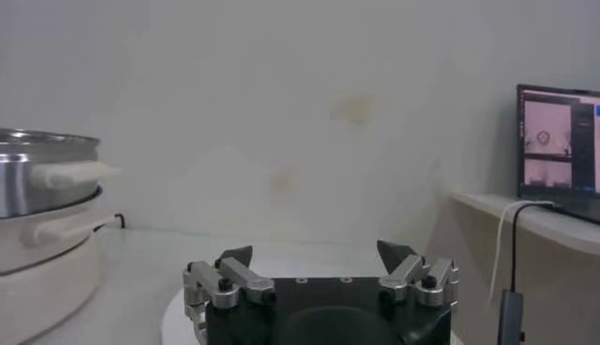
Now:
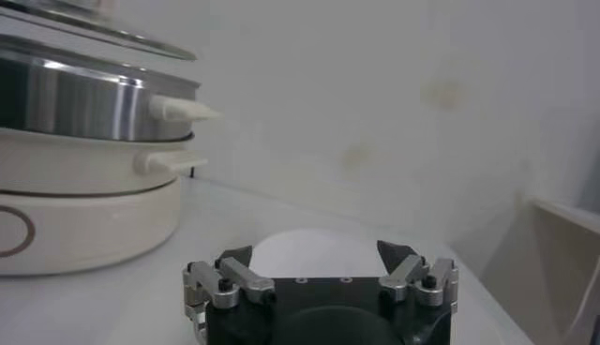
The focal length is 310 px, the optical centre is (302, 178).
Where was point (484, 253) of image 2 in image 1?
[418, 251]
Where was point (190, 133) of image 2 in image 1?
[97, 190]
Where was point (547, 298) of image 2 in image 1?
[480, 281]
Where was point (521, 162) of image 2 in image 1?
[433, 163]
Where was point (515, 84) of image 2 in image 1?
[414, 95]
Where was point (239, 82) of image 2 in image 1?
[159, 126]
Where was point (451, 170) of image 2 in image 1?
[374, 179]
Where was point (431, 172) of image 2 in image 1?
[357, 185]
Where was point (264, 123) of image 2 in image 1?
[190, 162]
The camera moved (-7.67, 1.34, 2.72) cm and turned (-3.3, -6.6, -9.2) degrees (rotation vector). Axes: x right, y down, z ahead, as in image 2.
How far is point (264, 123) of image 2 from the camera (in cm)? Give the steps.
Match in image 1: (190, 162)
Lens distortion: small
Corrected for the turn = (190, 162) rotated by (3.3, 6.6, 9.2) degrees = (233, 130)
Parallax in x = 233 - 264 = -31 px
Pixels from centre = 233 - 302 = -69 px
Depth = (focal length * move right - pixels from centre * move ahead) / parallax = (310 * (-7.67) - (-69) * 2.72) / (-31) = (-2377.7 - (-187.68)) / (-31) = -2190.02 / (-31) = 70.6 cm
